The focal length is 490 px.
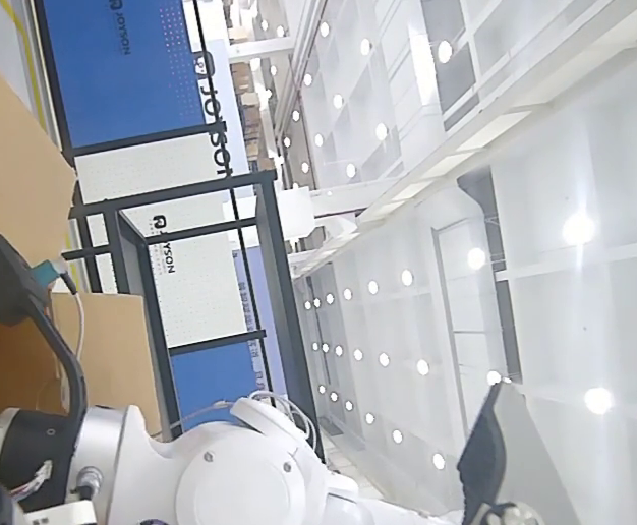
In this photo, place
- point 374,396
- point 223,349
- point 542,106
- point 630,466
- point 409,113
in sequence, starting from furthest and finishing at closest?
point 374,396 → point 409,113 → point 542,106 → point 630,466 → point 223,349

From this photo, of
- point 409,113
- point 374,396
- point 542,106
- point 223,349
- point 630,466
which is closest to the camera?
point 223,349

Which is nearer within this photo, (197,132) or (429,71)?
(197,132)

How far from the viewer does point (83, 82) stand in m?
3.421

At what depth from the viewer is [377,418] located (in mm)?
6858

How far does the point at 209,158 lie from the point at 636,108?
11.651 feet

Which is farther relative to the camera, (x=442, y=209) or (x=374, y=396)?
(x=374, y=396)

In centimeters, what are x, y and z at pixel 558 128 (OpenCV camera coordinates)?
(214.3, -117.7, 494.7)

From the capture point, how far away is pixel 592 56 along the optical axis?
4.578 metres

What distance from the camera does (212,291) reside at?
10.693 ft

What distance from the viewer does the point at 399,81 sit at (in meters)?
5.918

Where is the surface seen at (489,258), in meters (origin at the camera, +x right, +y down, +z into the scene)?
(1.837, -0.020, 5.624)

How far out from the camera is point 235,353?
325.0 centimetres

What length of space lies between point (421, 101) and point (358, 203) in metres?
1.295

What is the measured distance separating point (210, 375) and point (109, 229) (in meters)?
2.355

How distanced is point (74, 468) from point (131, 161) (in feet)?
11.596

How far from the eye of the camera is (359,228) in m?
6.956

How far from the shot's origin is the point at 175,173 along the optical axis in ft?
11.527

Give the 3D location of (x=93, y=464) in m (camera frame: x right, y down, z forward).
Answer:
(-0.121, 0.107, 0.236)

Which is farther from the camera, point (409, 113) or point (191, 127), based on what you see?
point (409, 113)

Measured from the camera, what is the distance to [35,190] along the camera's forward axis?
0.391 meters

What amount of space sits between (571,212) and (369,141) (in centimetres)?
265.9

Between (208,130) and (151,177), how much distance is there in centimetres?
52.3
